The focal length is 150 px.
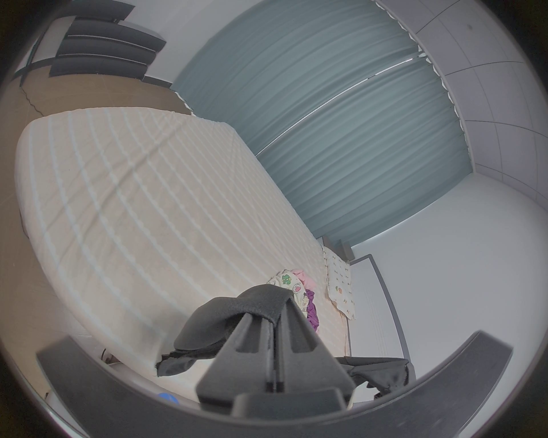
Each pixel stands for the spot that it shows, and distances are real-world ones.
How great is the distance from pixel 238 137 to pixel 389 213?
195.0 centimetres

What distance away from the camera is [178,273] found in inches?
13.35

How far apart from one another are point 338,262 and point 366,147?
1.269m

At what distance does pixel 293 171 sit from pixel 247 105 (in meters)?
0.937

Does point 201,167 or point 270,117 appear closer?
point 201,167

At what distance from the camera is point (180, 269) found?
0.351 m

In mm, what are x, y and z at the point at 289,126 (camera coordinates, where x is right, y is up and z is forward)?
(176, 986, 1426)

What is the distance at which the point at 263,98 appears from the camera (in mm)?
1336

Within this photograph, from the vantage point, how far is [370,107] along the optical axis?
1133 millimetres

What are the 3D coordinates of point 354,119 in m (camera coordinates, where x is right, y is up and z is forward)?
(0.848, 1.033, 1.236)

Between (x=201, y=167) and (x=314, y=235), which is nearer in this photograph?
(x=201, y=167)

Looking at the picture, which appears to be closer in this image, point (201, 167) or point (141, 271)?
point (141, 271)

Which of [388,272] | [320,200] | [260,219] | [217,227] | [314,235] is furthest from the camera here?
[314,235]

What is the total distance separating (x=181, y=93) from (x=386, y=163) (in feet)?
8.904

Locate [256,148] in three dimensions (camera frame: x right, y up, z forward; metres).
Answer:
(-0.194, 0.806, 1.606)

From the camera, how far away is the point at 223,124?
1.113 m

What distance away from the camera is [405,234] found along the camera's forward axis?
1381 millimetres

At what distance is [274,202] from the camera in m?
1.130

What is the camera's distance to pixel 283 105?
52.50 inches

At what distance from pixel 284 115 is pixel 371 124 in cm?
93.7

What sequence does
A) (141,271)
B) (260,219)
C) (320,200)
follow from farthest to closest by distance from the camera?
(320,200) → (260,219) → (141,271)

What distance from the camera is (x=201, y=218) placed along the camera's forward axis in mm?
500

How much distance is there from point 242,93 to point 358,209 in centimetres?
193.5
